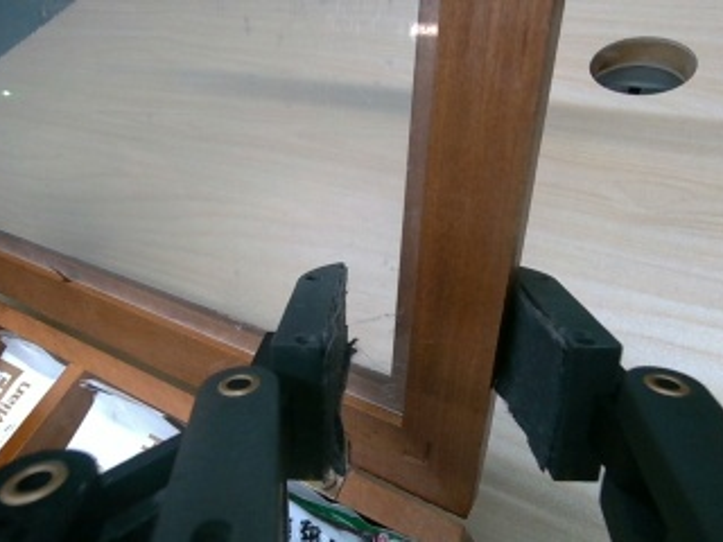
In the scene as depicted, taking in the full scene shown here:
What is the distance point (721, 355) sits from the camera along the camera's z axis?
0.518 ft

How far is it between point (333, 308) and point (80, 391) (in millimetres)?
114

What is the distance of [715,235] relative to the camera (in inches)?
7.18

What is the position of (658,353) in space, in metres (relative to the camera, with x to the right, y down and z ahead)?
(0.102, 0.028, 0.164)

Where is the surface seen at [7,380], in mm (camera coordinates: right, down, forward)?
(-130, 40, 184)

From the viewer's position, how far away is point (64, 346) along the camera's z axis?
0.17 meters

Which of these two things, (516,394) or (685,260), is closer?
(516,394)

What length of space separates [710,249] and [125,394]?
210 mm

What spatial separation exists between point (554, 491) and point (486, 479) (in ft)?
0.07

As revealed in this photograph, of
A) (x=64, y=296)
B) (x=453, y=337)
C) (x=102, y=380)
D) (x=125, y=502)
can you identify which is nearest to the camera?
(x=125, y=502)

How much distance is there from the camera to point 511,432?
0.533 feet

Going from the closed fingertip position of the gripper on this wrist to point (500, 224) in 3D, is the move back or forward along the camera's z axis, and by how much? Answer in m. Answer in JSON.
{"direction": "back", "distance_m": 0.035}

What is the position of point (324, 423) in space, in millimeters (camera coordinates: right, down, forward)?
(-6, 23, 75)

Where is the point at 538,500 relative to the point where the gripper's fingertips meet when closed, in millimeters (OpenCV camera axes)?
(42, 65, 37)

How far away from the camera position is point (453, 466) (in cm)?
9.0

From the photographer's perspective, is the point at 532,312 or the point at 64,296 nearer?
the point at 532,312

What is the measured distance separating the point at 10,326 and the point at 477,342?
17.5cm

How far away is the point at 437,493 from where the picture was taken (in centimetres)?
9.2

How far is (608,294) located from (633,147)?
0.08m

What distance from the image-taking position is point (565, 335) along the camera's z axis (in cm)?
7.1

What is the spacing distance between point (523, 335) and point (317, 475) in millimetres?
41

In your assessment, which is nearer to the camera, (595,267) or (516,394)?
(516,394)

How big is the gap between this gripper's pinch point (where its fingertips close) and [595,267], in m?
0.11

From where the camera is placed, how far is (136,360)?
6.35 inches

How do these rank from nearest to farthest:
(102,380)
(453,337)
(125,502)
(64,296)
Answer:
(125,502) → (453,337) → (102,380) → (64,296)

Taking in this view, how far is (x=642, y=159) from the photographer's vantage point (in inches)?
8.34

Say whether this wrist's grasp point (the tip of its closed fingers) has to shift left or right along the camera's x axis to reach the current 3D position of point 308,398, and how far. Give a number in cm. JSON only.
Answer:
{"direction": "left", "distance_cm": 2.1}
